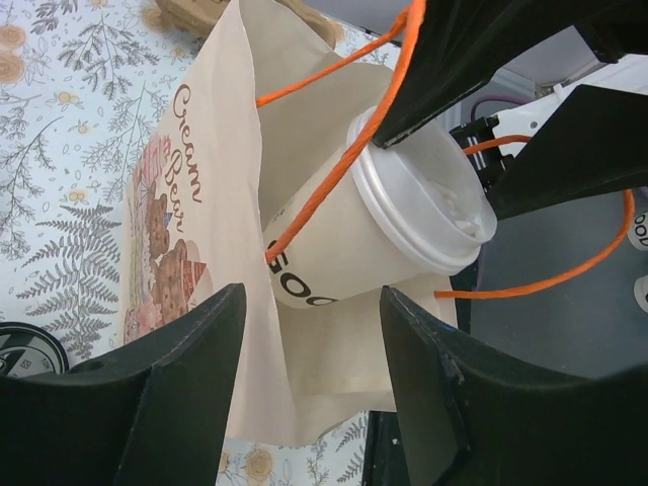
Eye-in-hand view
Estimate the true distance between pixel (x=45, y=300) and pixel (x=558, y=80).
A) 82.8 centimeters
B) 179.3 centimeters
A
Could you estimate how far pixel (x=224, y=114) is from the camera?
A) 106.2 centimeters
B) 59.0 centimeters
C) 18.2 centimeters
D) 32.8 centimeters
C
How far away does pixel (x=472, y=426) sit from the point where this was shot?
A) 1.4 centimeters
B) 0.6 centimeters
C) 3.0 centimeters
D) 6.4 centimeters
D
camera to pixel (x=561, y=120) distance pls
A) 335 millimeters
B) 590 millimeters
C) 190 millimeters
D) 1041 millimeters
C
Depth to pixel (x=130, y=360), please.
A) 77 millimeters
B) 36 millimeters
A
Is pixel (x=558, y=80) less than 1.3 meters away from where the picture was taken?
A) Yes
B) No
A
